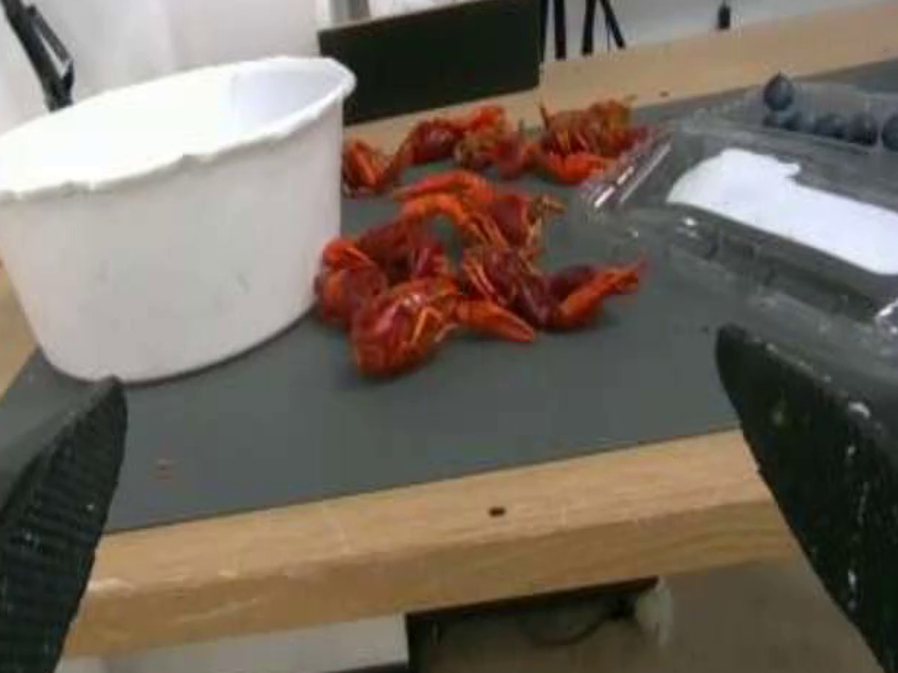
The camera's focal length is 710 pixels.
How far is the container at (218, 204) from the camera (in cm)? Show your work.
Real span ≈ 18.0 cm
Opposite edges: (12, 283), (339, 159)
Span in the image = √((339 − 12)² + (283 − 159)²) = 350 px
Depth = focal length × real span / span in the image = 710 × 18.0 / 350 = 36.5 cm
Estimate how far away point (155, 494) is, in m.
0.301
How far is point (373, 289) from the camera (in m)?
0.368
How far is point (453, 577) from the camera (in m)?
0.254
